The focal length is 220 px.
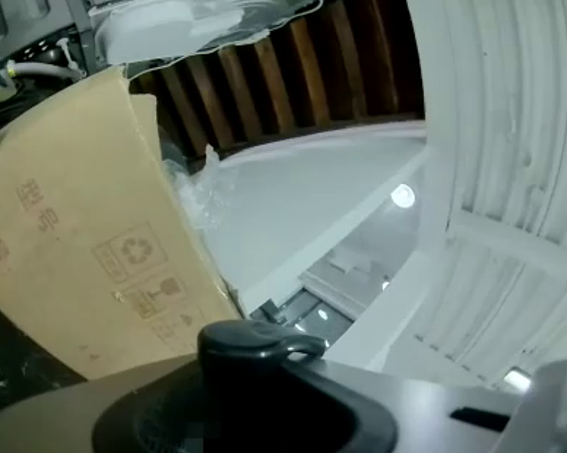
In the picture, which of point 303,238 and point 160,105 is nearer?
point 303,238

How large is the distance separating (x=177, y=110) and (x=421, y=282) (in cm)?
240.4

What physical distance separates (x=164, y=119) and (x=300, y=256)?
1853mm

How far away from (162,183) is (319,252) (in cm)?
68.6

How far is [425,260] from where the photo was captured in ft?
5.508

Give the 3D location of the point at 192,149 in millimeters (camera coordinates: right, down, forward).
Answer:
(-841, -750, 1936)

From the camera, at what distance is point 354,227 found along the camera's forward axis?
940mm

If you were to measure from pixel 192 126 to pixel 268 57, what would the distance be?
873mm

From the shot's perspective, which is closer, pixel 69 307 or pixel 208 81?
pixel 69 307

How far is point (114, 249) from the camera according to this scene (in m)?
0.187

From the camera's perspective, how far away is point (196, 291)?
25.5 centimetres

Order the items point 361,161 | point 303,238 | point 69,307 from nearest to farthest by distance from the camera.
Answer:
point 69,307 < point 303,238 < point 361,161

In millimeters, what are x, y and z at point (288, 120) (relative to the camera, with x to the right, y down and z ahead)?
(58, -815, 1649)

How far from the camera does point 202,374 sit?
76 mm

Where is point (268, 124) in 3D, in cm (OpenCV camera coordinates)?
(-10.3, -81.7, 171.2)

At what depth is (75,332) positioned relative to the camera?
0.178 metres

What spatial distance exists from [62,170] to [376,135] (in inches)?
72.59

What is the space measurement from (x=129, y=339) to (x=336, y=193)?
0.981 meters

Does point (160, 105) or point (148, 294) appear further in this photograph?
point (160, 105)

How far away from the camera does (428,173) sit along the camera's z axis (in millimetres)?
1422

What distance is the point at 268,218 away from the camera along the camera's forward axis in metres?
0.989

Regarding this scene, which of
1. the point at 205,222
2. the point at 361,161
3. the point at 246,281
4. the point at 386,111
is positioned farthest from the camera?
the point at 386,111

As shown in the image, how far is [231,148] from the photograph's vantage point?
1860 millimetres
